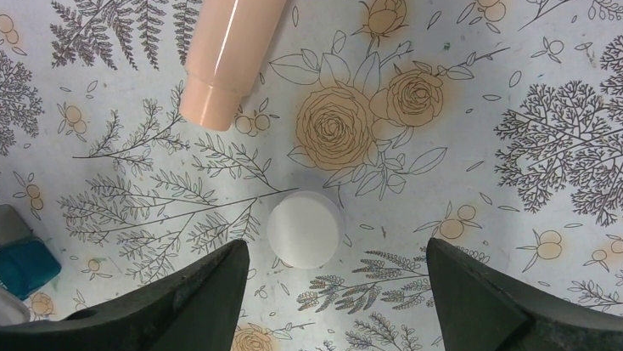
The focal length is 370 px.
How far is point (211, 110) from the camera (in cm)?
16.6
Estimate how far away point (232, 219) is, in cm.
20.6
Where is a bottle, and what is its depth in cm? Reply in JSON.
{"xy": [238, 18], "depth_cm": 15.1}
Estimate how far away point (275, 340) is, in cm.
22.0
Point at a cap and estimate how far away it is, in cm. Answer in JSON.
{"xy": [209, 104], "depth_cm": 16.5}
